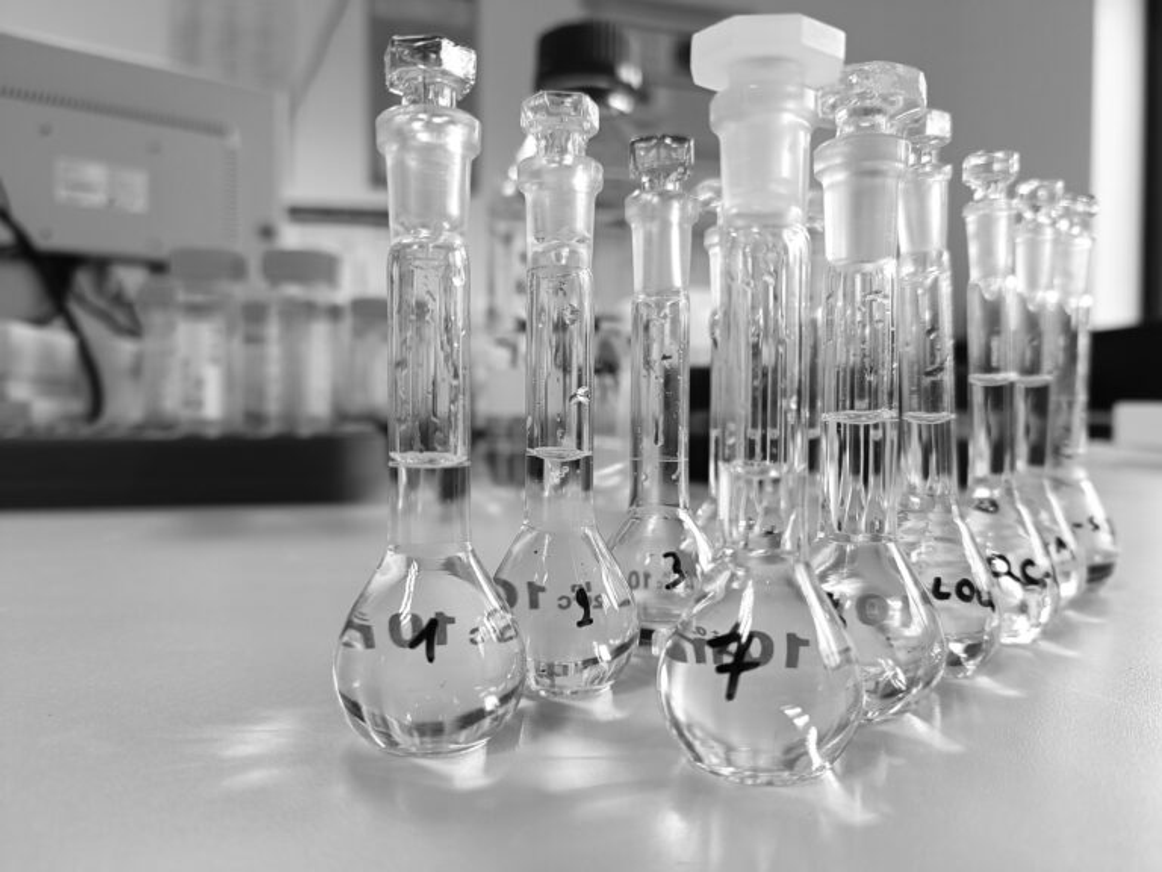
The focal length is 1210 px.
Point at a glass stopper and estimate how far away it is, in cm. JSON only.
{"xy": [875, 97], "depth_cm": 17.7}
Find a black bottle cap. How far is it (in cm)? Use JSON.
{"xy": [590, 62], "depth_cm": 60.8}
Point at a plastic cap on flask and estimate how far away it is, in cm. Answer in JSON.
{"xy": [766, 103], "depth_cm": 16.3}
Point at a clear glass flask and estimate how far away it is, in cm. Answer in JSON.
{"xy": [761, 579], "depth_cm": 16.8}
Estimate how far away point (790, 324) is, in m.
0.168
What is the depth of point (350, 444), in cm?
50.3
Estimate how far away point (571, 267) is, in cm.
19.8
